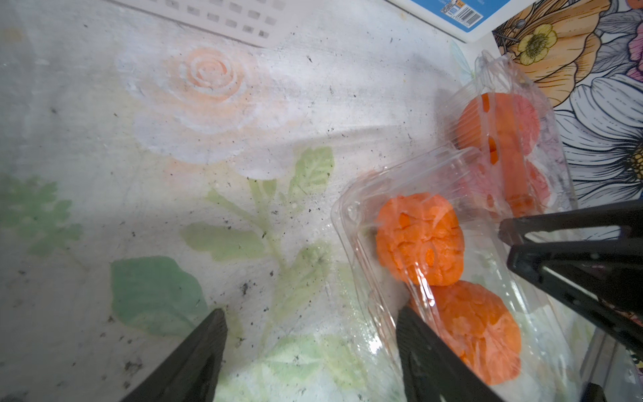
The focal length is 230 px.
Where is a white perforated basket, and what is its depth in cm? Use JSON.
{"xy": [255, 21], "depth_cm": 13.7}
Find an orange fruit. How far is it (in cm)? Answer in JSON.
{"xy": [418, 239], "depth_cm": 15.1}
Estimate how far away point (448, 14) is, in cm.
30.2
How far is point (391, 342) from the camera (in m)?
0.165
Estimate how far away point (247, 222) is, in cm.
13.6
